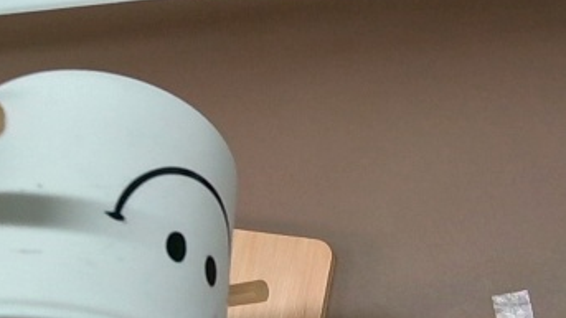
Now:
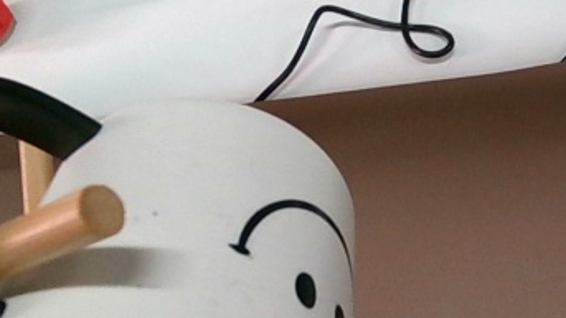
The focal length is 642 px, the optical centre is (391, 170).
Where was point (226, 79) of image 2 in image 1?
out of view
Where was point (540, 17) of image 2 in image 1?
out of view
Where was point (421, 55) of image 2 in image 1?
out of view
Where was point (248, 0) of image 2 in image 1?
out of view
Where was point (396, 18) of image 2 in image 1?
out of view
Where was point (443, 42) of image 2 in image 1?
out of view
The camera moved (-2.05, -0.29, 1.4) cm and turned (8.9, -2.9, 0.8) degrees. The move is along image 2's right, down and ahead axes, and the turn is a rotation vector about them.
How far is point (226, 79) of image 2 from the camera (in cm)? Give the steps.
Same point in image 1: out of view, so can't triangulate
Depth ≈ 58.4 cm
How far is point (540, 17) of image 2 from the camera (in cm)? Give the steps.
Same point in image 1: out of view, so can't triangulate
Depth ≈ 56.5 cm
